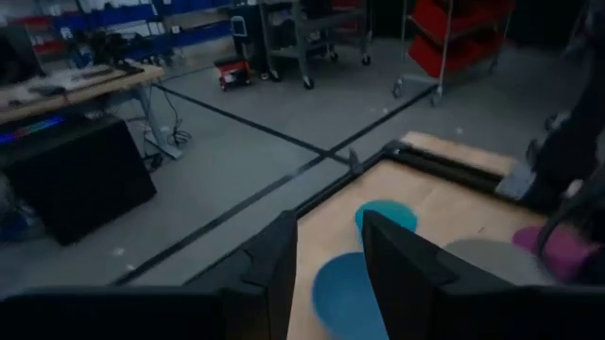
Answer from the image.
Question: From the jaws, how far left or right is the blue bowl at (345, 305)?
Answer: 51 mm to the right or so.

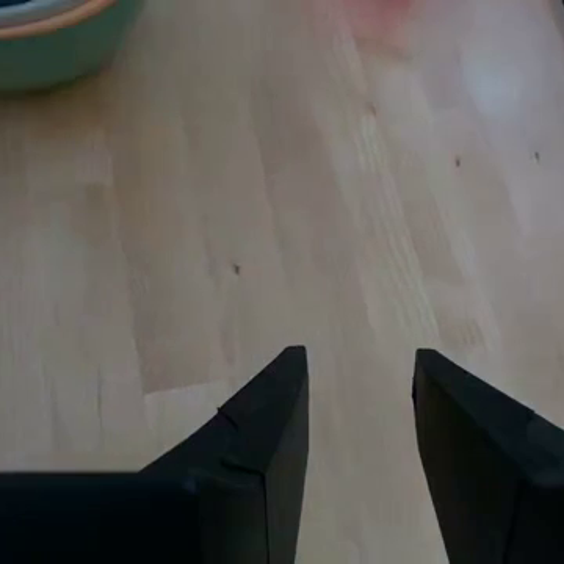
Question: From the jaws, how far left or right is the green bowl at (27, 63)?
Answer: 143 mm to the left or so.

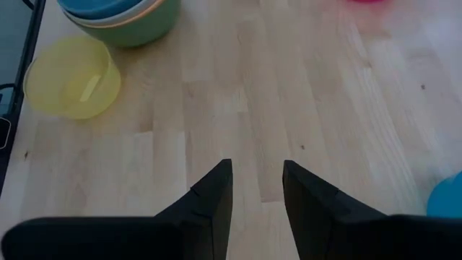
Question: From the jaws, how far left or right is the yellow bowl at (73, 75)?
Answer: 248 mm to the left or so.

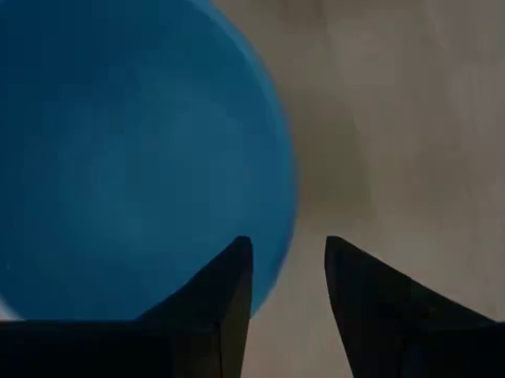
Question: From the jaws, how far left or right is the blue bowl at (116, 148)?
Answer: 88 mm to the left or so.

